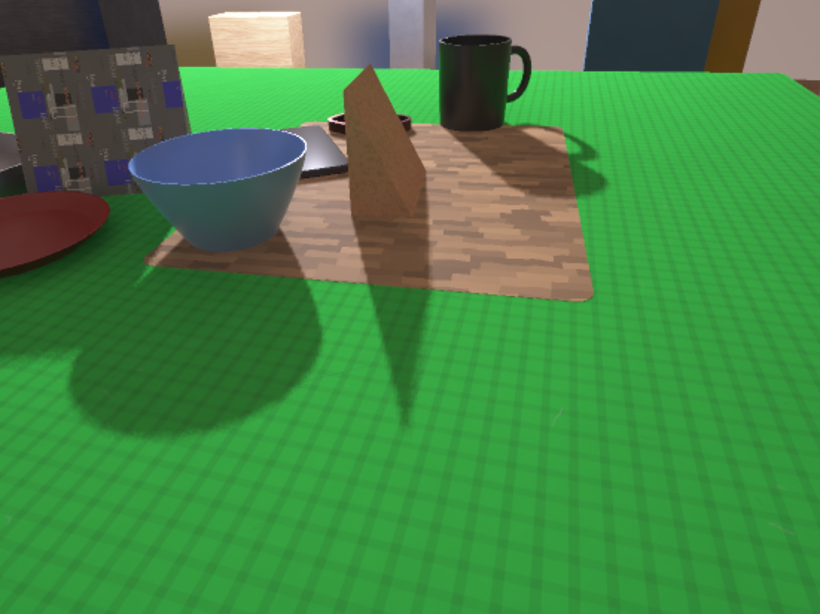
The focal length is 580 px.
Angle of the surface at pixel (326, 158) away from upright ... 90 degrees
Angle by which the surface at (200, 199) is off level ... 71 degrees
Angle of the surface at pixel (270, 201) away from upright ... 24 degrees
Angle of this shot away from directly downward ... 56 degrees
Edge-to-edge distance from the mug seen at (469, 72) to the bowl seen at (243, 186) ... 10 inches
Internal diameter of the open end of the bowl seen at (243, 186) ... 5 inches
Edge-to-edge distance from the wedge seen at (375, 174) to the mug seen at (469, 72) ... 5 inches
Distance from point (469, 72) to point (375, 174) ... 10 inches
